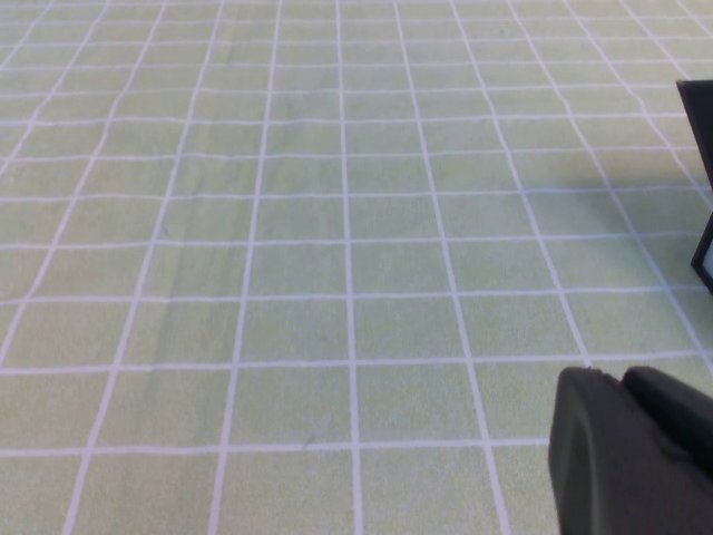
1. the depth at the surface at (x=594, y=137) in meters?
0.419 m
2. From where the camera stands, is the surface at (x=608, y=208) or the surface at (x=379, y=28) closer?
The surface at (x=608, y=208)
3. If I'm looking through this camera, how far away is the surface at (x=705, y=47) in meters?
0.520 m
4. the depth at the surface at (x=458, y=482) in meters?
0.242 m
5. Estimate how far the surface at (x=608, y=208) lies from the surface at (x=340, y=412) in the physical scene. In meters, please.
0.196 m
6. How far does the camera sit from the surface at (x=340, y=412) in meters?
0.264 m
